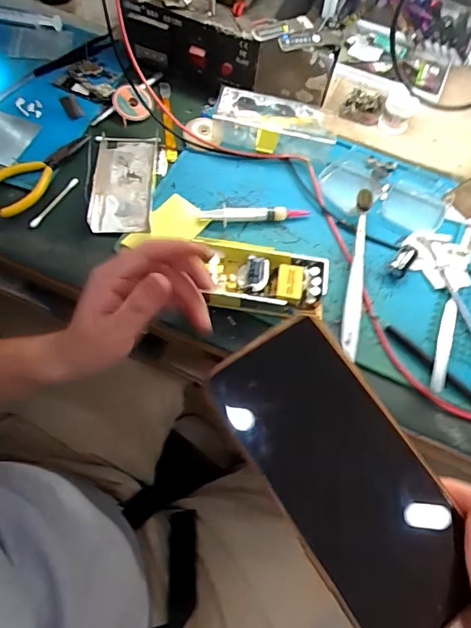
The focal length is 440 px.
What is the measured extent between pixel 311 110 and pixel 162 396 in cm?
39.8

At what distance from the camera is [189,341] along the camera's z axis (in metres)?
0.42

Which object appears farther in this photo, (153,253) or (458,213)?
(458,213)

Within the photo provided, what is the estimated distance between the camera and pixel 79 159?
47.2cm

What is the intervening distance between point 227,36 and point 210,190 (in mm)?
155

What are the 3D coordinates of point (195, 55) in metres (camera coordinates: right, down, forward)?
(-0.045, -0.287, 0.484)

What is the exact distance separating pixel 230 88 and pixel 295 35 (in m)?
0.09

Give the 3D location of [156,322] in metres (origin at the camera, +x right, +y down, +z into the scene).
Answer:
(-0.074, 0.008, 0.407)

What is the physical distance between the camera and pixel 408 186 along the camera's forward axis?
48.2cm

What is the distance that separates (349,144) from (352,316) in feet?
0.71

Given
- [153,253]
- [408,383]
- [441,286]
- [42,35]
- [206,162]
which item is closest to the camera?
[153,253]

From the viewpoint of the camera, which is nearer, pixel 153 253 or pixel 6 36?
pixel 153 253

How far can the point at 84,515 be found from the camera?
1.349 ft

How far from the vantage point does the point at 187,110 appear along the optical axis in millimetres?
525

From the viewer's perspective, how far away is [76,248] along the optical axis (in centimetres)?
43.5

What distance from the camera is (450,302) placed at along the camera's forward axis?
0.43 metres

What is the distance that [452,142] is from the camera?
51.6 centimetres

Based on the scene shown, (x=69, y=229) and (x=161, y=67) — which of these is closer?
(x=69, y=229)

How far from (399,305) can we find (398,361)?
0.190 feet

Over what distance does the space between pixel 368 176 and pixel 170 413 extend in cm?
40.7

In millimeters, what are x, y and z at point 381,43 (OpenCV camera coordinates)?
(194, -361, 581)

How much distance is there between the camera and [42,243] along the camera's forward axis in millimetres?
434

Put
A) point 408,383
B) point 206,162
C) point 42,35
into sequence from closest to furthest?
point 408,383 → point 206,162 → point 42,35
